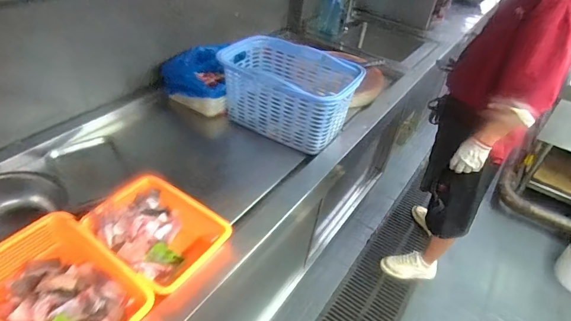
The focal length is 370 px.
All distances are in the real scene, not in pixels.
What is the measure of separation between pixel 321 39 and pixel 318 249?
44.73 inches

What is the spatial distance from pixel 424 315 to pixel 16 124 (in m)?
1.739

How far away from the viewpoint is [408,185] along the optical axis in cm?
227.8

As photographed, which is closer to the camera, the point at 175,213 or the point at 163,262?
the point at 163,262

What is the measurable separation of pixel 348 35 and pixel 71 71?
1592 mm

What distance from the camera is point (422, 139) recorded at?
252.6 centimetres

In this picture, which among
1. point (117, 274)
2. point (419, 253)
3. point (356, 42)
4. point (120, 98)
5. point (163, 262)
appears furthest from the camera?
point (356, 42)

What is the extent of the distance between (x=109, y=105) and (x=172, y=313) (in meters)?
0.836

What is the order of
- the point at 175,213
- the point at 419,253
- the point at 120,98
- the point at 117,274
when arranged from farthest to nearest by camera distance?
the point at 419,253, the point at 120,98, the point at 175,213, the point at 117,274

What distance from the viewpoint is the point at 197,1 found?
1428 mm

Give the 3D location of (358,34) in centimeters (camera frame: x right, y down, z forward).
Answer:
(44.3, -76.8, 223.9)

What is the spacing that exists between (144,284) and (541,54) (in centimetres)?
119.2

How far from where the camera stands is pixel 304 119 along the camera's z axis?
116.6 centimetres

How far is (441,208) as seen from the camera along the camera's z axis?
149.2cm

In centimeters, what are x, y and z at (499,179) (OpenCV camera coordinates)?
(129.5, 11.3, 222.6)

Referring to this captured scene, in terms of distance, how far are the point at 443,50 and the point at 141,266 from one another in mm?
1950

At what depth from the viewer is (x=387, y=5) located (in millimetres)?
2076

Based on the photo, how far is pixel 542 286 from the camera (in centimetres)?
184.0

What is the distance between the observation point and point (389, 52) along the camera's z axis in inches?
89.69

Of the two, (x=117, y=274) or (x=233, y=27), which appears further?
(x=233, y=27)

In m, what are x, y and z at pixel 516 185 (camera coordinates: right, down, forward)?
(1.394, 0.152, 2.217)

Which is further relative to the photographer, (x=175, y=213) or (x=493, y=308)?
(x=493, y=308)

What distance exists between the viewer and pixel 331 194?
1798mm
